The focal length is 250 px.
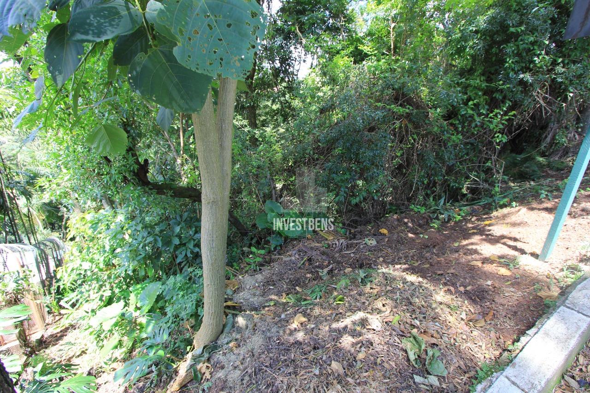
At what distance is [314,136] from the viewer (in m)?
3.88

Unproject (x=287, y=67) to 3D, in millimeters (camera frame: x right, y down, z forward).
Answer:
(-196, -3322, 6418)

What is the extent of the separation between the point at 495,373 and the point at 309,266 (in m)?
1.85

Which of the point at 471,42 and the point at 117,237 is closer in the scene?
the point at 117,237

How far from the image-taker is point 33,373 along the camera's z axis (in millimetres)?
2168

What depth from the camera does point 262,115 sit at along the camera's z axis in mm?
6277

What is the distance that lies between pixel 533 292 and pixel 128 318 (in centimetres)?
373

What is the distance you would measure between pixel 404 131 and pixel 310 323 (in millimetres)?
3238

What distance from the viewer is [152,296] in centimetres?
251

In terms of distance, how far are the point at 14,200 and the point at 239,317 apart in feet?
13.2

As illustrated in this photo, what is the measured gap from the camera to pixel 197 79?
817mm

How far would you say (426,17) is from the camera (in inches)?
181

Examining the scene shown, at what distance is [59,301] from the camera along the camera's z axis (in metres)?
3.81

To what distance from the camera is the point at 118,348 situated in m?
2.49

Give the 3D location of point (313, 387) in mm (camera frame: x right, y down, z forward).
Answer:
(121, 1238, 1613)

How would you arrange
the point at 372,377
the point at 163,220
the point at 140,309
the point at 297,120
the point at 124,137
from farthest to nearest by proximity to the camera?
the point at 297,120
the point at 163,220
the point at 140,309
the point at 372,377
the point at 124,137

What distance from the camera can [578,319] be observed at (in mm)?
1724

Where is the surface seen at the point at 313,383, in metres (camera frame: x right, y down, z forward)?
(0.12, 1.23, 1.64)

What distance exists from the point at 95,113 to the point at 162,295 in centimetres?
197

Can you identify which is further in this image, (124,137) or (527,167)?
(527,167)

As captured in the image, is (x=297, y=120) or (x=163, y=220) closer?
(x=163, y=220)

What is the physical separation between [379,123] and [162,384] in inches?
151

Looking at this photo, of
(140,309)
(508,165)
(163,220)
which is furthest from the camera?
(508,165)
